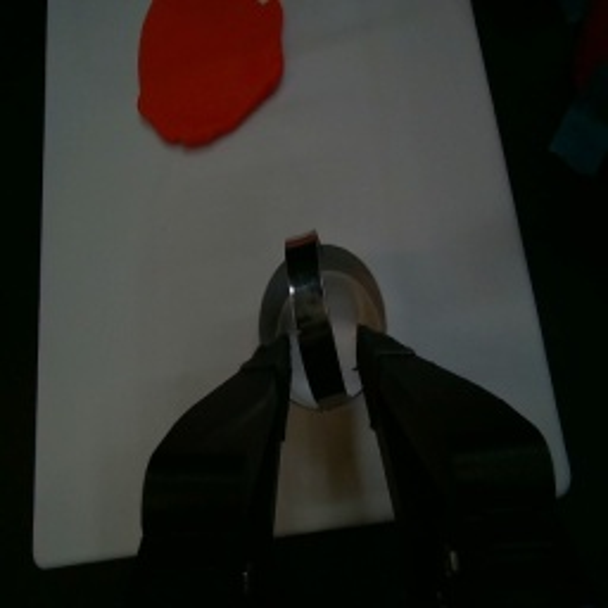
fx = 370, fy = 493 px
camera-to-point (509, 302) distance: 19.3 cm
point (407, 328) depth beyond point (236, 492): 13.0 cm
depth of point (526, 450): 7.1 cm
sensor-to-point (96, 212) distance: 24.5 cm
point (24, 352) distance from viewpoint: 23.6 cm
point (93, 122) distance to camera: 25.7 cm
